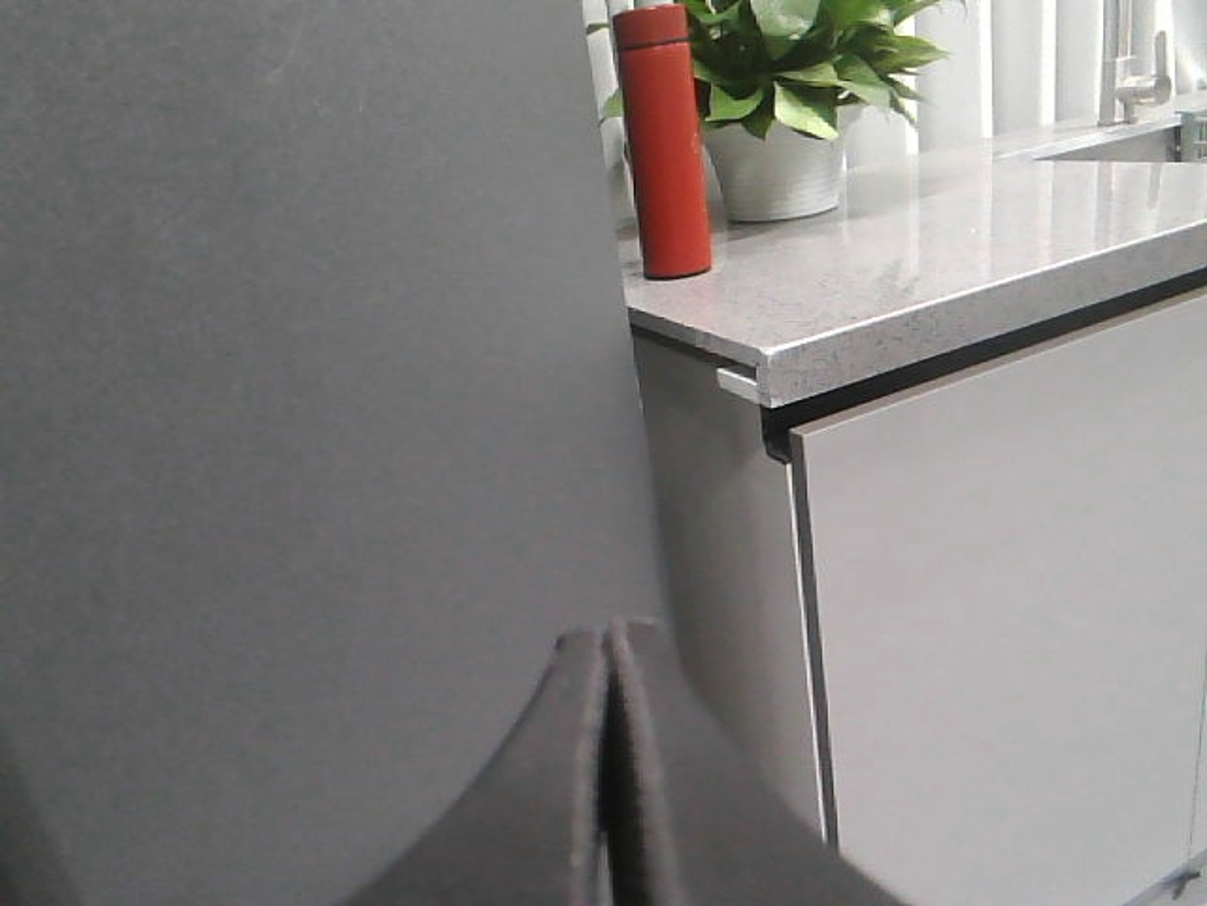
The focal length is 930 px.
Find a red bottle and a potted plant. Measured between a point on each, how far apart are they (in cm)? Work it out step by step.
Red bottle: pixel (651, 36), depth ≈ 85.5 cm
Potted plant: pixel (785, 67), depth ≈ 110.5 cm
Difference in the image plane ≈ 18.6 cm
Depth difference = 110.5 - 85.5 = 25.0 cm
Straight-line distance = √(difference in the image plane² + depth difference²) = √(18.6² + 25.0²) = 31.2 cm
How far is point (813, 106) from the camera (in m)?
1.093
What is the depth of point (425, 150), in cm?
51.4
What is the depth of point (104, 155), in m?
0.410
